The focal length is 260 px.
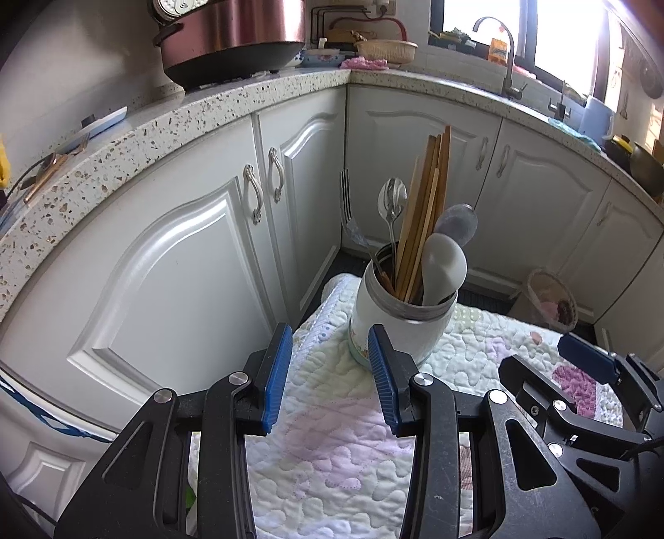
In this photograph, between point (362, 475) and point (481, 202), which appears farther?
point (481, 202)

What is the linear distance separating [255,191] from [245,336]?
288 millimetres

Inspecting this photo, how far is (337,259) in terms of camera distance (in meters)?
1.06

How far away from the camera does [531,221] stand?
645 millimetres

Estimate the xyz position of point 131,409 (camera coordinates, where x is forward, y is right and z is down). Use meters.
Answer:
(0.222, -0.257, 0.181)

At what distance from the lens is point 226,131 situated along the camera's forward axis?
10.96 inches

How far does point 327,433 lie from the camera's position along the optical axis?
22.5 cm

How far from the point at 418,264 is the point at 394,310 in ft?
0.20

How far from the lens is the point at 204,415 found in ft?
0.20

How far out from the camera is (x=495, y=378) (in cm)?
25.3

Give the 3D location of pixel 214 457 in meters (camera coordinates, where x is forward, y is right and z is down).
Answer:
(0.047, -0.028, 0.046)

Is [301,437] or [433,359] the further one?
[433,359]

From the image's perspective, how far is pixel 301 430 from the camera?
226mm

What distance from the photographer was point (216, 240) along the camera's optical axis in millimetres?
340

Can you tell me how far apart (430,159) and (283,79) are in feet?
0.91

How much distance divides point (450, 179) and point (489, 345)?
58.3 cm

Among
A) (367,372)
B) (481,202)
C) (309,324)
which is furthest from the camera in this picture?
(481,202)

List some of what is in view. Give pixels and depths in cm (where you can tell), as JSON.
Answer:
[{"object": "metal spoon", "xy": [391, 199], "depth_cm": 22.8}, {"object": "white holder jar", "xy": [399, 328], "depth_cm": 20.3}, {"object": "metal fork", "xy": [347, 207]}, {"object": "white plastic spoon", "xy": [442, 265], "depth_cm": 20.6}, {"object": "speckled counter", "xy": [125, 137]}, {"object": "grey round spoon", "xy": [457, 224], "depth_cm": 20.0}]
